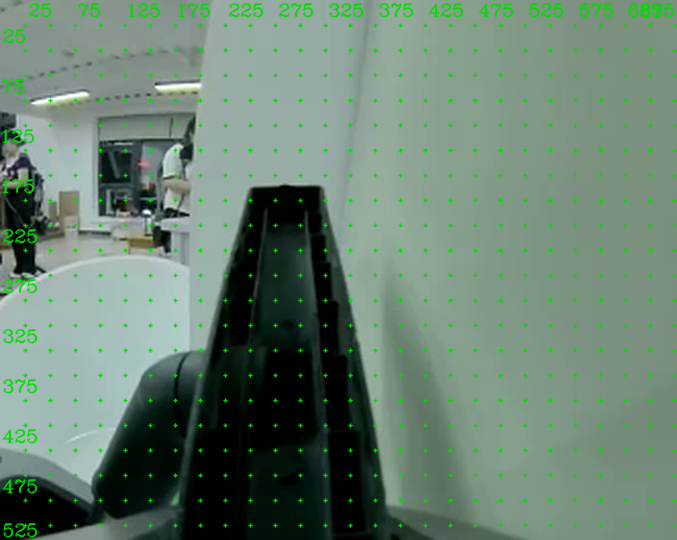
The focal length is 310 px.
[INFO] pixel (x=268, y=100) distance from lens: 37 centimetres
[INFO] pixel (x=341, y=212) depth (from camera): 40 centimetres
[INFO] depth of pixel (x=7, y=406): 52 centimetres
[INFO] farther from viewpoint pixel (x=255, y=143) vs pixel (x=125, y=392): pixel (x=125, y=392)
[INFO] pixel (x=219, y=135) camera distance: 37 centimetres
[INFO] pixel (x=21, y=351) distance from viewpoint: 63 centimetres
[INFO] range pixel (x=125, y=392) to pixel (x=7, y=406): 39 centimetres
